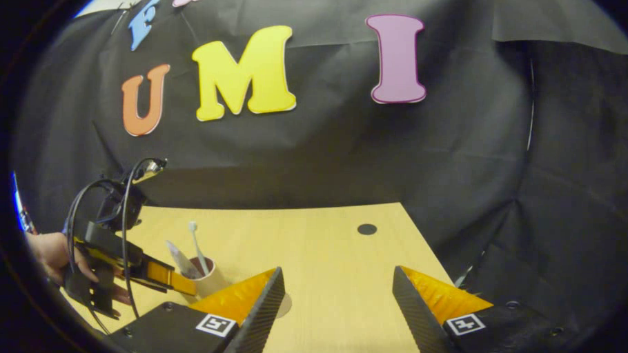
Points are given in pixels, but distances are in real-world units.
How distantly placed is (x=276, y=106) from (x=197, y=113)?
27.4cm

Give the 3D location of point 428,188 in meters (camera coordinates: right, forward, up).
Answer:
(0.366, 0.649, -0.045)

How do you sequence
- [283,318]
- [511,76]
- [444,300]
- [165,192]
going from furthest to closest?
[165,192]
[511,76]
[283,318]
[444,300]

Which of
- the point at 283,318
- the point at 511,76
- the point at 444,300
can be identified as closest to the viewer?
the point at 444,300

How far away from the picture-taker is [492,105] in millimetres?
478

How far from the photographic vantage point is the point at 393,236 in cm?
53.5

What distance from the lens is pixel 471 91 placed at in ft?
1.603

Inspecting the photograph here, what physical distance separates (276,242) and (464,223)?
24.65 inches

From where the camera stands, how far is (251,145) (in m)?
0.667

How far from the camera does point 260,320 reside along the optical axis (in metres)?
0.089

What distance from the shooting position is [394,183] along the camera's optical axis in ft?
2.218

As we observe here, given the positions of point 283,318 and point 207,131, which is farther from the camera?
point 207,131

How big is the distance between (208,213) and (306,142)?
434 millimetres

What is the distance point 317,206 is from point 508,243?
73.0 centimetres

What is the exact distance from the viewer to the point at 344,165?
672 mm

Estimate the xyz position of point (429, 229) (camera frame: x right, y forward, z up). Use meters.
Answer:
(0.407, 0.696, -0.220)

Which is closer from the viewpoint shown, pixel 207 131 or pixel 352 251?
pixel 352 251

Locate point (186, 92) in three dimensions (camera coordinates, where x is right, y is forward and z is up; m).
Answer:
(-0.433, 0.602, 0.312)

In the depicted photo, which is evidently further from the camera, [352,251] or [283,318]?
[352,251]

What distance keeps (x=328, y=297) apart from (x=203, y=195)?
0.585 m

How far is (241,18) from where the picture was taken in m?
0.514

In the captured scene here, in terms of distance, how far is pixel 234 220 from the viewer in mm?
657

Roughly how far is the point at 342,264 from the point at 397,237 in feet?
0.572
